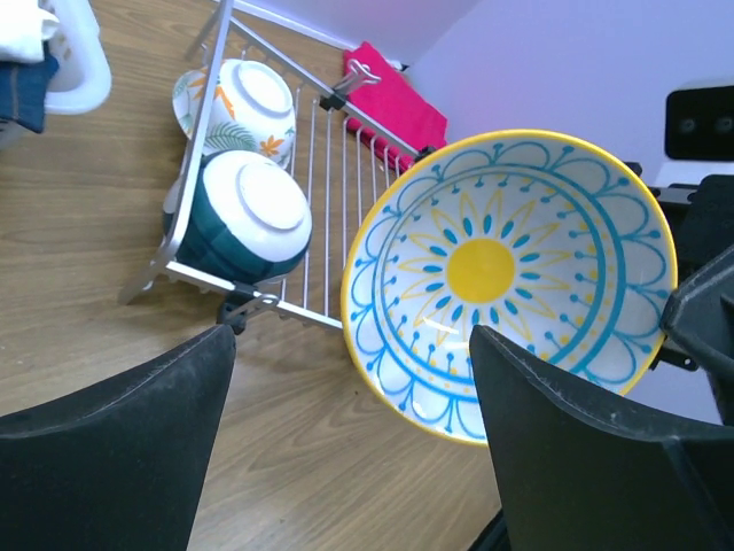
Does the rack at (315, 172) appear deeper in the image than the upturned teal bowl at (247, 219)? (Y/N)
Y
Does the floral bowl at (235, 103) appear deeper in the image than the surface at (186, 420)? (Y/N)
Y
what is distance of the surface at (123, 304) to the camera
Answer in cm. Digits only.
33.2
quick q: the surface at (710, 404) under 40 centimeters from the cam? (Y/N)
N
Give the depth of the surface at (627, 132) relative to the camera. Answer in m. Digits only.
0.692
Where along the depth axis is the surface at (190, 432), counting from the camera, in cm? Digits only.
11.4
